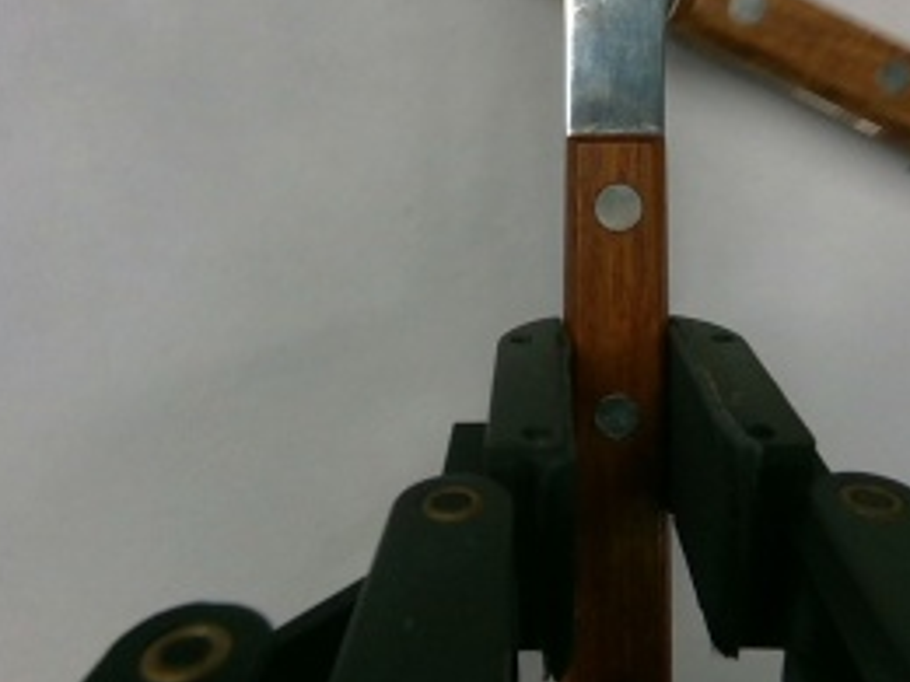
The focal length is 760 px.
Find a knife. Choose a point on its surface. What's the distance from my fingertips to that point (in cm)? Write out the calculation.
Where the fingertips would meet: at (617, 379), depth ~ 11.4 cm
Knife: at (617, 365), depth ~ 9.1 cm
Ahead = object depth - fingertip depth = 9.1 - 11.4 = -2.3 cm
Right of the fingertips ~ -0.2 cm
Down from the fingertips ~ -0.3 cm
Straight-line distance = sqrt(ahead**2 + right**2 + down**2) = sqrt((-2.3)**2 + (-0.2)**2 + (-0.3)**2) = 2.3 cm
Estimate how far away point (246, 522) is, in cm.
13.0
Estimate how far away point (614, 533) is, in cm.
9.1
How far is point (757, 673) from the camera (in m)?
0.132
